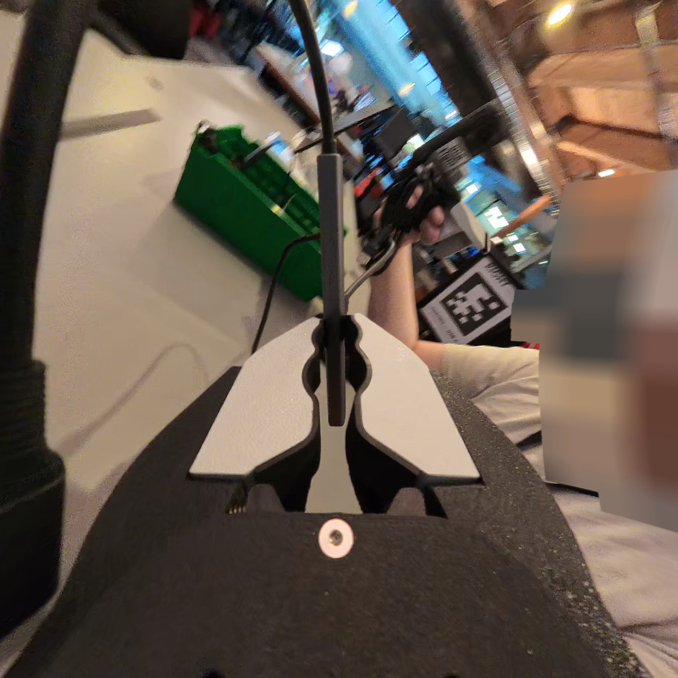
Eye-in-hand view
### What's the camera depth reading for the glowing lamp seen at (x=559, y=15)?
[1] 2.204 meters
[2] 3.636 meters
2

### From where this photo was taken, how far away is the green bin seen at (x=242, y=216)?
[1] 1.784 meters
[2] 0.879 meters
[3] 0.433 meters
3

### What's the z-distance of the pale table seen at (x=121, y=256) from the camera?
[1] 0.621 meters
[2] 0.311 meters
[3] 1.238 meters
2

